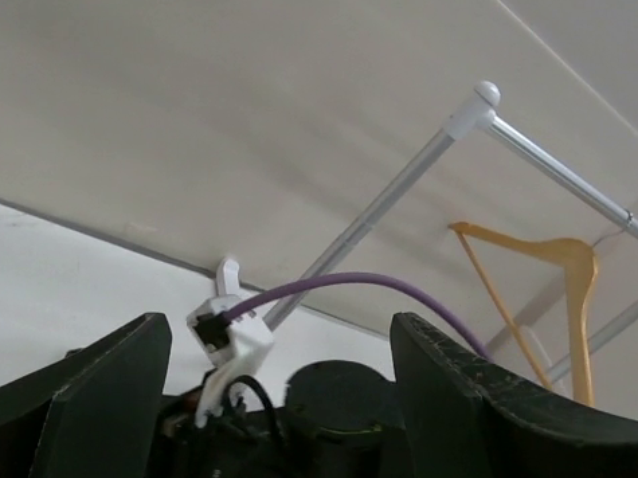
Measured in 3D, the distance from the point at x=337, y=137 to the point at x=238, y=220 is 19.7 cm.
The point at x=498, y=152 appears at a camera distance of 85.7 cm.
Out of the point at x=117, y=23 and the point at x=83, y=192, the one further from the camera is the point at x=83, y=192.
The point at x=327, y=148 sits 77.2 cm from the camera.
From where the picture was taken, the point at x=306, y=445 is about 24.9 cm away.
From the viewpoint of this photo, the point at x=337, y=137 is 76.7 cm away.
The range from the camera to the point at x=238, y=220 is 81.3 cm.
